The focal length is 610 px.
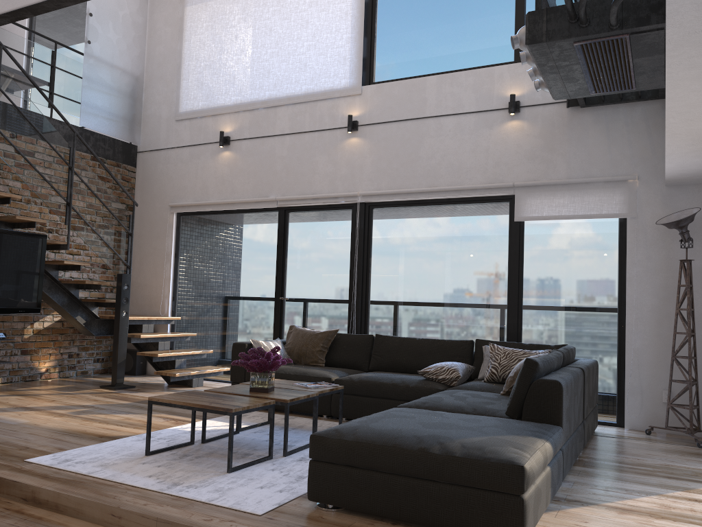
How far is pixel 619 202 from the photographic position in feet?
17.2

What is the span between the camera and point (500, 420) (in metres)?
3.20

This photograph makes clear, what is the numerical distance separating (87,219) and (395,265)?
3165mm

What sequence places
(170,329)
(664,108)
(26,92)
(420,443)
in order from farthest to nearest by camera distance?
(170,329)
(26,92)
(664,108)
(420,443)

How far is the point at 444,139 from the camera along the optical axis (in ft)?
19.8

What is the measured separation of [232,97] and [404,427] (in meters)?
5.51

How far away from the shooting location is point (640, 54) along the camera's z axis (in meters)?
3.52

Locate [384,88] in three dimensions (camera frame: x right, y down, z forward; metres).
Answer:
(0.35, -1.93, 6.38)

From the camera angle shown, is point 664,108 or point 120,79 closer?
point 664,108

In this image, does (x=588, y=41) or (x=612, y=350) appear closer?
(x=588, y=41)

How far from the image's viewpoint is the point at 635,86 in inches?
158

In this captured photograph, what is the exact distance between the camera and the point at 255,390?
4.02 meters

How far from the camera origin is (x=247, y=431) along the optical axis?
4446mm

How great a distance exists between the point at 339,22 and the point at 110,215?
3.25m

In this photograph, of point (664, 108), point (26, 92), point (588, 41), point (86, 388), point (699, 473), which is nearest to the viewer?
point (588, 41)

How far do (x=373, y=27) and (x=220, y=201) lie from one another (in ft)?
8.63

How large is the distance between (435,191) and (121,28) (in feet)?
15.3

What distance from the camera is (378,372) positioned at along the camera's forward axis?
5294mm

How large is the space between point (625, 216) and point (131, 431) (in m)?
4.33

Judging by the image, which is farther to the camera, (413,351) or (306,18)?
(306,18)

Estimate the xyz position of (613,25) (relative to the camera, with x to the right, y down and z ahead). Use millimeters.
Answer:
(1399, -1317, 3243)

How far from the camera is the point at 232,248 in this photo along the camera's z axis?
724 centimetres

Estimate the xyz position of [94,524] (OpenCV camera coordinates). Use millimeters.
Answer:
(-1179, 1155, 2791)
